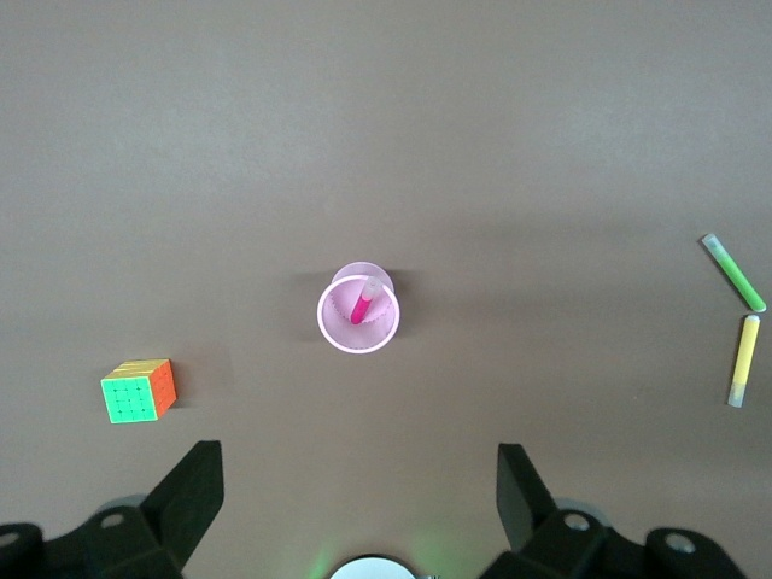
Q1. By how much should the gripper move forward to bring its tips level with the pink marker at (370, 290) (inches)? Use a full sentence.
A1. The gripper's remaining advance to be level with the pink marker at (370, 290) is 13.4 inches.

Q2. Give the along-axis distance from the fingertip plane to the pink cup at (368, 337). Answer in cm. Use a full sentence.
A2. The forward distance from the fingertips along the gripper's axis to the pink cup at (368, 337) is 39.5 centimetres.

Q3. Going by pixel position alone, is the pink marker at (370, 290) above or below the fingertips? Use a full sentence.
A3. The pink marker at (370, 290) appears above the fingertips in the picture.

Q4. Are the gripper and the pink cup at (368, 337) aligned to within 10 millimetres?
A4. Nope.

